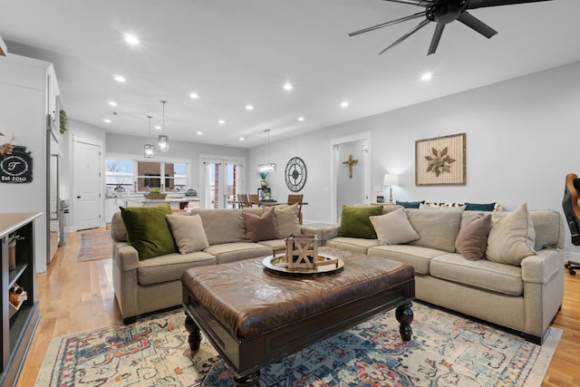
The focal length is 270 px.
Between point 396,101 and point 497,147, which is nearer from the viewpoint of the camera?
point 497,147

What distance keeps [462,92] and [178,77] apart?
15.6 feet

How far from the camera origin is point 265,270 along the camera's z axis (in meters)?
1.80

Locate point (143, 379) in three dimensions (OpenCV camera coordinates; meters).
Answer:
(-0.82, 1.04, 1.52)

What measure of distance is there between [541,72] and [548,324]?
3.79 metres

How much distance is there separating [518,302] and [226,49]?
377 centimetres

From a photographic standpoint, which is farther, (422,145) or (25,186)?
(422,145)

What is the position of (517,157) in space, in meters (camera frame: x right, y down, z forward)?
(3.51, -0.56, 4.22)

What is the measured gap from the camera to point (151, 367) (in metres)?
1.63

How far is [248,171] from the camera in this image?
35.4ft

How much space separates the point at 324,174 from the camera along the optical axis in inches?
295

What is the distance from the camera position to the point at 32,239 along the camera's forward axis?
2.09 m

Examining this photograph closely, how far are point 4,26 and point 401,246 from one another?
16.0 feet

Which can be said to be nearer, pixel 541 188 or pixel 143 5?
pixel 143 5

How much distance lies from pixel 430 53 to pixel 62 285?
4.70m

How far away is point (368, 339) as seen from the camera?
193cm

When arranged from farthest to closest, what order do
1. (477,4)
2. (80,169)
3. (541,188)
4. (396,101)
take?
(80,169) > (396,101) > (541,188) > (477,4)

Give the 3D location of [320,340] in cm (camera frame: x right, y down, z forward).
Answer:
(16, 75, 140)

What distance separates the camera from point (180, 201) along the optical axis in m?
5.00

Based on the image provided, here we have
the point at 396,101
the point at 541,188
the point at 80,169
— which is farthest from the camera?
the point at 80,169

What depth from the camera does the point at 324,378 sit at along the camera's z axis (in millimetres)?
1537

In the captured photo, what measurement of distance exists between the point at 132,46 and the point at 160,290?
2863 mm

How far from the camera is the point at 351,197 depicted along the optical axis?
7.66m
